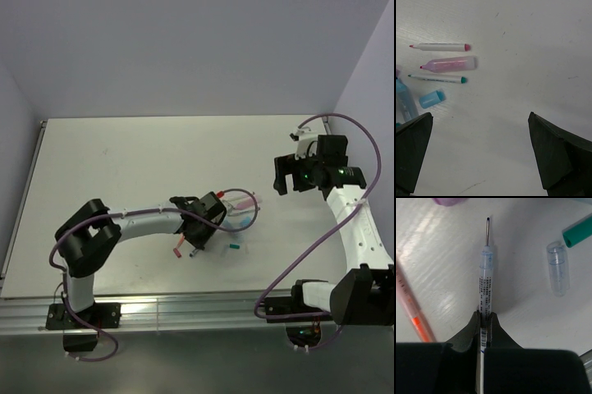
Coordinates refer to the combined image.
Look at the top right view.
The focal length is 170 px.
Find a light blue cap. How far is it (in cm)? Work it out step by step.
Pixel: (431, 98)
Edges: (420, 104), (444, 93)
Span in the image = sqrt((444 - 420)^2 + (104 - 93)^2) = 26 px
Real span ≈ 4.9 cm
Depth = focal length * real span / span in the image = 170 * 4.9 / 26 = 32.0 cm
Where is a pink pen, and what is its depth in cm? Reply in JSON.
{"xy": [451, 64], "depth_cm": 31.3}
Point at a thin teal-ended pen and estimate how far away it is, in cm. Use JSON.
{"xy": [437, 78], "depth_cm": 32.1}
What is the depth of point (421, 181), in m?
0.36
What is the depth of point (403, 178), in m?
0.10
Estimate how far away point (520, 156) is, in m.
0.34
